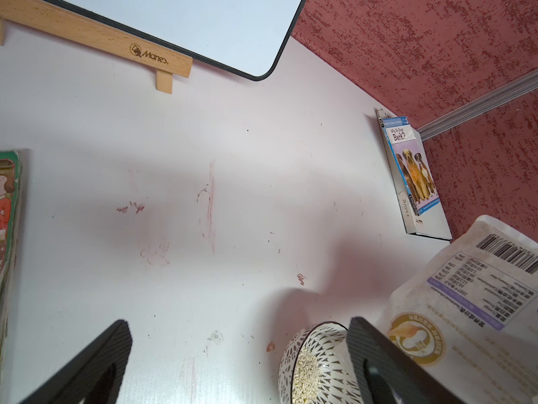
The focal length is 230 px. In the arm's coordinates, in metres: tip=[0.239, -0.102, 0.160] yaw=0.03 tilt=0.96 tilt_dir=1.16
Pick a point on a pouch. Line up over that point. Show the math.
Pouch: at (477, 314)
Going straight down, the gripper lands at: (158, 309)
Gap right in the picture: about 0.210 m
Gap up in the picture: about -0.003 m
Picture right, in the arm's axes = (cos(yaw), sin(yaw)) = (cos(0.03), sin(0.03)) = (1.000, 0.030)
Picture up, in the arm's axes = (-sin(yaw), cos(yaw)) = (-0.030, 1.000)
Move = gap right * picture right + gap up * picture up = 0.210 * (1.000, 0.030) + (-0.003) * (-0.030, 1.000) = (0.210, 0.003) m
Goal = tip + move = (0.239, -0.102) + (0.210, 0.003) = (0.449, -0.099) m
Length of the move = sqrt(0.210^2 + 0.003^2) = 0.210 m
Lined up before the move (within 0.02 m)? 0.210 >= 0.02, so no
